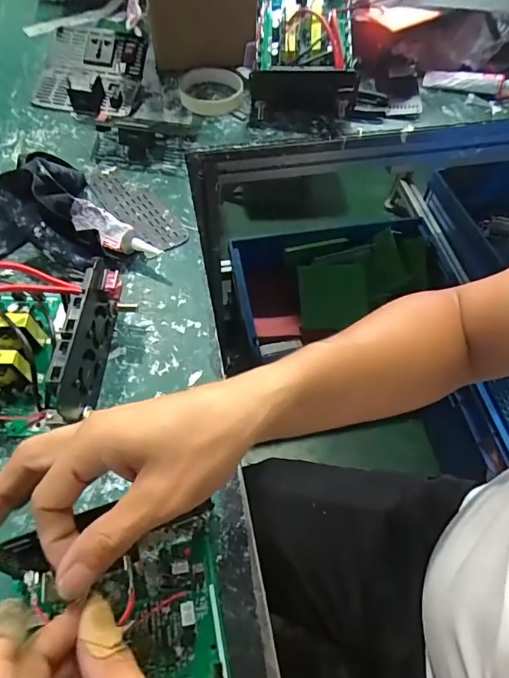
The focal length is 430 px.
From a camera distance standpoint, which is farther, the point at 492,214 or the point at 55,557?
the point at 492,214

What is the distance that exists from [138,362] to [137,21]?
57.2 cm

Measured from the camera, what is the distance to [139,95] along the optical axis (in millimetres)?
572

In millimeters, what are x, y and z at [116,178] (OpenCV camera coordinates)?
(-158, -184, 487)

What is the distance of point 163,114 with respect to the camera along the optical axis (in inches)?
21.70

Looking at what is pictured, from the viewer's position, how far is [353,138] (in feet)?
1.809

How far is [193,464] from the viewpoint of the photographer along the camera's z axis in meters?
0.211

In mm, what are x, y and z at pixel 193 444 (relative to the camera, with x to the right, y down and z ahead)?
(-30, 51, 212)

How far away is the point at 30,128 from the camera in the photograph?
20.48 inches

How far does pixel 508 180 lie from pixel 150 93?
48.84 inches

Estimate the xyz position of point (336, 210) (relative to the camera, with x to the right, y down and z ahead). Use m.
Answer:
(0.297, -0.467, 1.558)

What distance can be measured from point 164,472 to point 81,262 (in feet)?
0.889

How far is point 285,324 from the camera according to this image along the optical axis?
112.9 cm

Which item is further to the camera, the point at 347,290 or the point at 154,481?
the point at 347,290

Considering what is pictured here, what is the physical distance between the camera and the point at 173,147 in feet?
1.717

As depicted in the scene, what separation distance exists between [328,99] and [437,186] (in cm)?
92.6

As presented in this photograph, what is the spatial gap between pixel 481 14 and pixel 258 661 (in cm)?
76.3

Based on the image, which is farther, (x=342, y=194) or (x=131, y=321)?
(x=342, y=194)

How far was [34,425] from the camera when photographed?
0.335m

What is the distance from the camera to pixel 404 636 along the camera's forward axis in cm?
41.6

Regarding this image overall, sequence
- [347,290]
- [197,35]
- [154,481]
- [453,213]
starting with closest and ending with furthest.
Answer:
[154,481] → [197,35] → [347,290] → [453,213]

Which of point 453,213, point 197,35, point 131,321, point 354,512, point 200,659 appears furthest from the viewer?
point 453,213

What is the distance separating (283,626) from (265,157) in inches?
22.37
